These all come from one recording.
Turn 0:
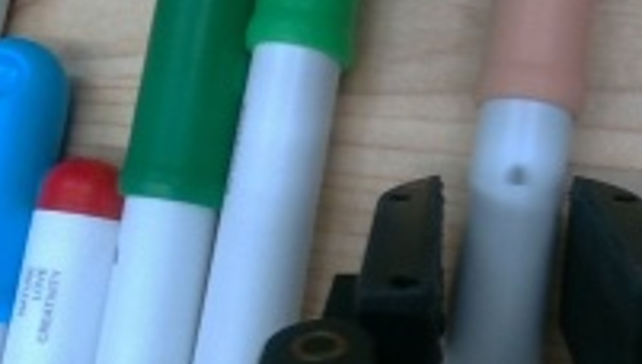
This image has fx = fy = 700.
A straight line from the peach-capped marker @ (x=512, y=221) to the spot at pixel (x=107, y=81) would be 84 mm long.
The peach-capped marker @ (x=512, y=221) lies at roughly 87 mm from the camera.
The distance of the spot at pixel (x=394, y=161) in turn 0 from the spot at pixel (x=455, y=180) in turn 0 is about 11 mm.
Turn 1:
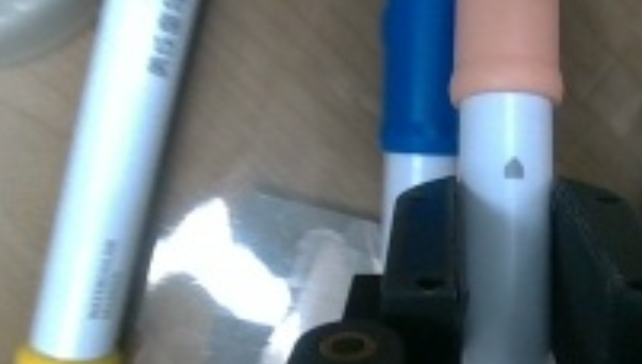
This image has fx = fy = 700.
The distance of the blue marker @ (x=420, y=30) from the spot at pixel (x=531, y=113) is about 32 mm.
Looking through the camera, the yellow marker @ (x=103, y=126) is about 133 mm away.
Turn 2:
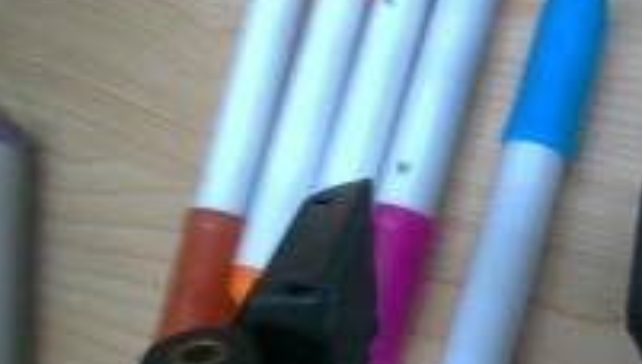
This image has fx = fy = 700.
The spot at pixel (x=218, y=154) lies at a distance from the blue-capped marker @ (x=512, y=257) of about 82 mm.
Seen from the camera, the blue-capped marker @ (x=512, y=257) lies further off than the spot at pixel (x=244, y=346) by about 74 mm.
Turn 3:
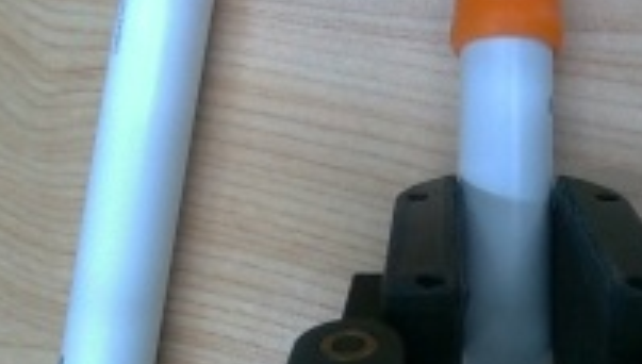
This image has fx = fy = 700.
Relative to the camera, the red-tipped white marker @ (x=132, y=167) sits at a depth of 119 mm.
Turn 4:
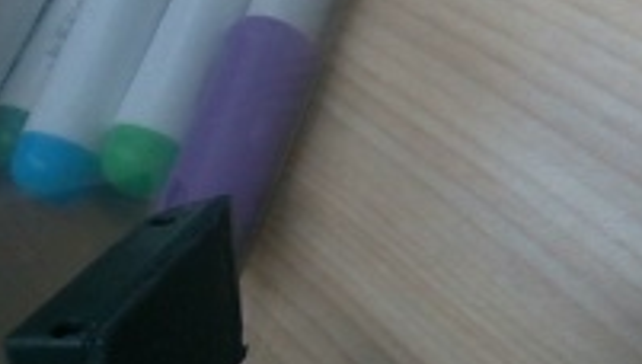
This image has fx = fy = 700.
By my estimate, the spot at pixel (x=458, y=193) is 128 mm from the camera.
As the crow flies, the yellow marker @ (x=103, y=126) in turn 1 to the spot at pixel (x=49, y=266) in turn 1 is 29 mm.
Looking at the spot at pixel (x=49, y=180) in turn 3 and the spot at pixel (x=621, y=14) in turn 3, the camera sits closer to the spot at pixel (x=621, y=14) in turn 3.
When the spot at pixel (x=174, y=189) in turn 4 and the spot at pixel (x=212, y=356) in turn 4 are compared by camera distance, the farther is the spot at pixel (x=174, y=189) in turn 4.
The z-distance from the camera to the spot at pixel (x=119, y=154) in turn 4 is 133 mm.
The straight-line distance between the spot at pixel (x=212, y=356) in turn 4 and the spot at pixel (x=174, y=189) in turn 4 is 46 mm.
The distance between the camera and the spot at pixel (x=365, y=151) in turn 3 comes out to 121 mm.
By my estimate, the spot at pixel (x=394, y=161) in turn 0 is 118 mm from the camera.
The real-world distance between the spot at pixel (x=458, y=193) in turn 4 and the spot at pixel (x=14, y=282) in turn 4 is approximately 85 mm.
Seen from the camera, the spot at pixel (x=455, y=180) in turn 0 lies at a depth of 115 mm.
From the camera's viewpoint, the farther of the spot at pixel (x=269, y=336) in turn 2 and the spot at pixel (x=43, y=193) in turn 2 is the spot at pixel (x=43, y=193) in turn 2.
